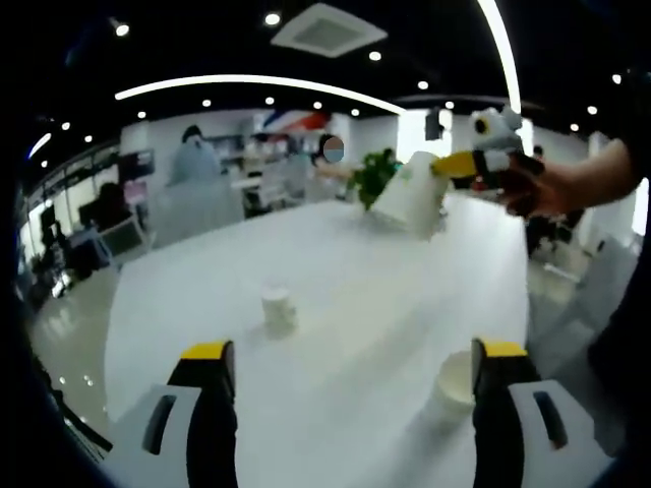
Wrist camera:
point (366, 222) distance from lens:
38in.
point (360, 217) or point (282, 350) in front:
Point (282, 350).
depth at point (181, 130):
117in.
depth reading for point (369, 264):
24in.
